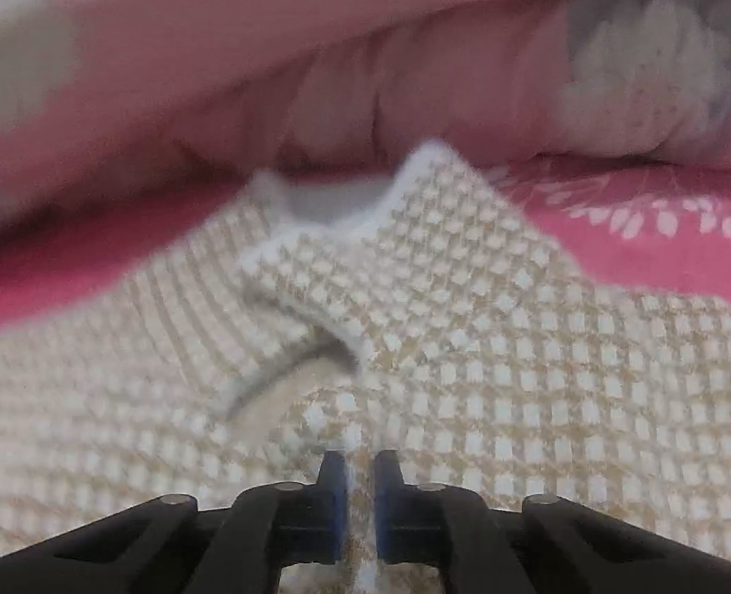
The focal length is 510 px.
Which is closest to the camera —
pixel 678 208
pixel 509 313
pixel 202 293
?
pixel 509 313

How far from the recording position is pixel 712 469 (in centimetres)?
14.0

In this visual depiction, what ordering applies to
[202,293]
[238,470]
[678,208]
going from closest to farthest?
[238,470] → [202,293] → [678,208]

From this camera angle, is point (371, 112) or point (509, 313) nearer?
point (509, 313)

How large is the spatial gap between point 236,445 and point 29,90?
231 millimetres

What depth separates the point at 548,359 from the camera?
0.605 feet

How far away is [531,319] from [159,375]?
15.4 centimetres

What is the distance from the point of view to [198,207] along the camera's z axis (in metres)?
0.34

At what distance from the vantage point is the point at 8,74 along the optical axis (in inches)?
8.67

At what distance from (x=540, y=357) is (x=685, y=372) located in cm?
5.9

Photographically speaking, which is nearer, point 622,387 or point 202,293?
point 622,387

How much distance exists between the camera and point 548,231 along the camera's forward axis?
0.27 m

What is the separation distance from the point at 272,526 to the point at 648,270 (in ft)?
0.79

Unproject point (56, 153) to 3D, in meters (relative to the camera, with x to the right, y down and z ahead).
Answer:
(-0.200, -0.097, 0.289)

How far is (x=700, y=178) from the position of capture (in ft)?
1.01

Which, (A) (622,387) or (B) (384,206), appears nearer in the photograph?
(A) (622,387)

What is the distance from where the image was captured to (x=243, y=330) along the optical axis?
22.1 centimetres

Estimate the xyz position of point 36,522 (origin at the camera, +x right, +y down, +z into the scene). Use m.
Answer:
(-0.123, 0.082, 0.153)

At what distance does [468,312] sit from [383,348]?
0.124ft

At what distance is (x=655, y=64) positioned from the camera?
0.26 m

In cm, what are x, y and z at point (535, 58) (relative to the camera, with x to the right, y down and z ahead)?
(10.0, -14.3, 27.6)

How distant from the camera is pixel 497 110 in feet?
0.98

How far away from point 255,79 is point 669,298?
25.9 centimetres
